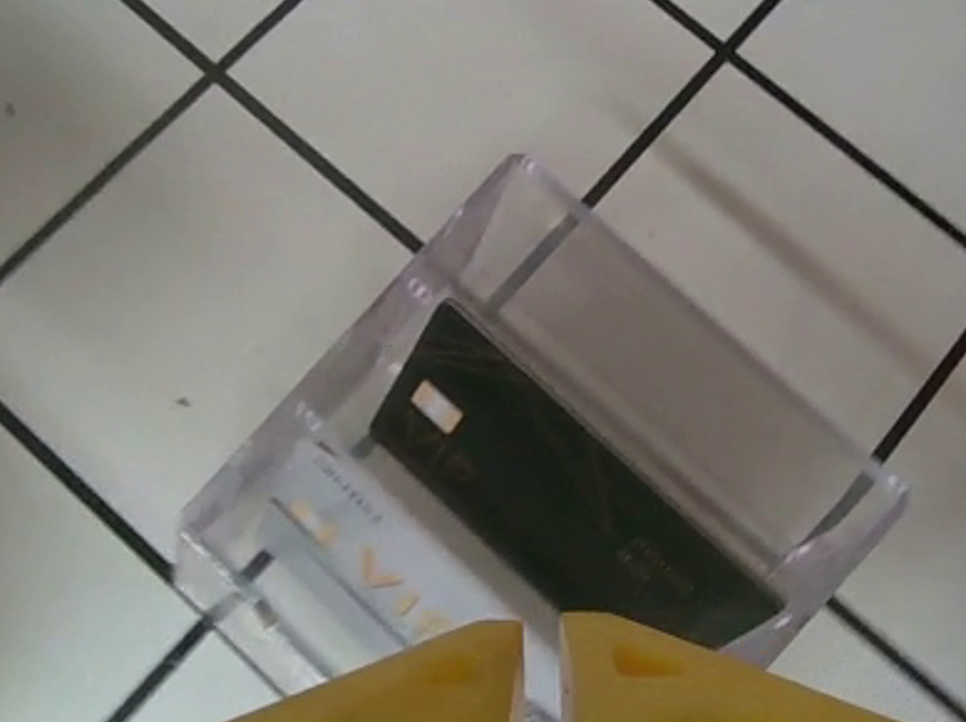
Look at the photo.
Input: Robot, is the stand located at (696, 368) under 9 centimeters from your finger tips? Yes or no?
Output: no
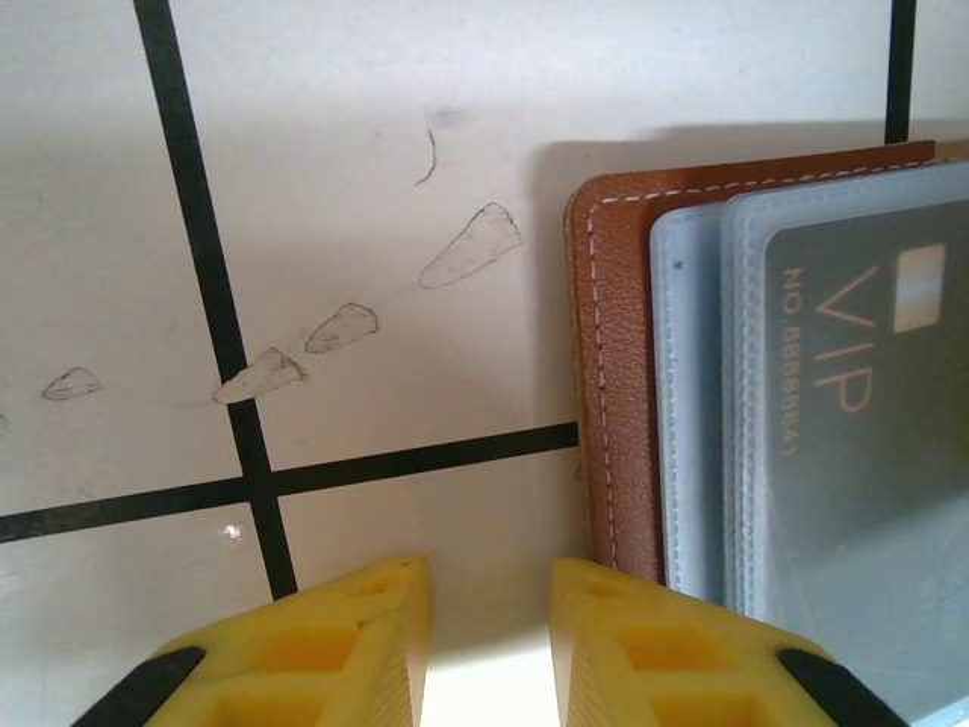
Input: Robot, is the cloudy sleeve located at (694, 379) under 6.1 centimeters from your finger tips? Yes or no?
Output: yes
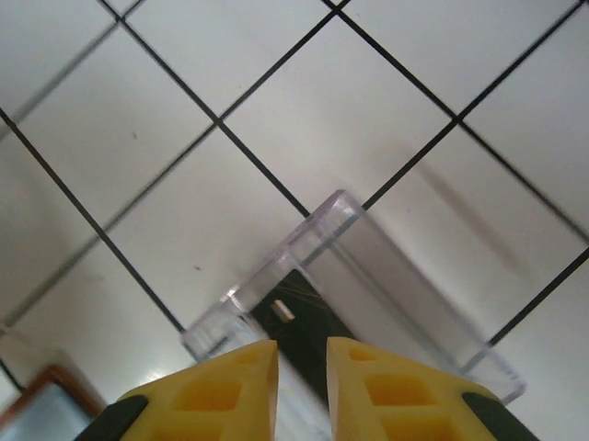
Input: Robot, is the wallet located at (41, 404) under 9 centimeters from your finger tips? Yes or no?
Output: no
